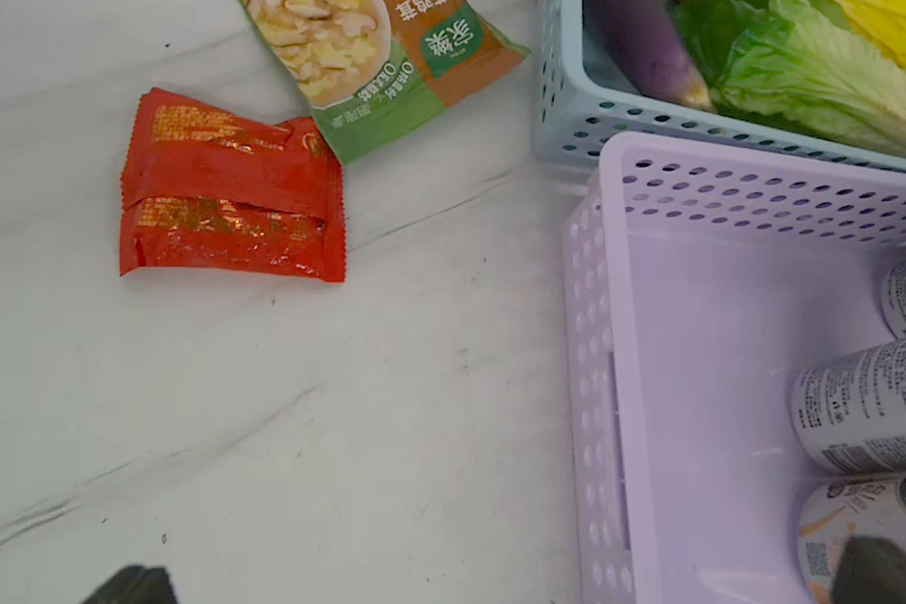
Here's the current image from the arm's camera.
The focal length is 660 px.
The red foil packet located at (228, 182) measures 7 cm across.
A ruler laid along the red foil packet located at (228, 182) would read about 10 cm.
The camera is separated from the purple aubergine located at (628, 15) by 36 cm.
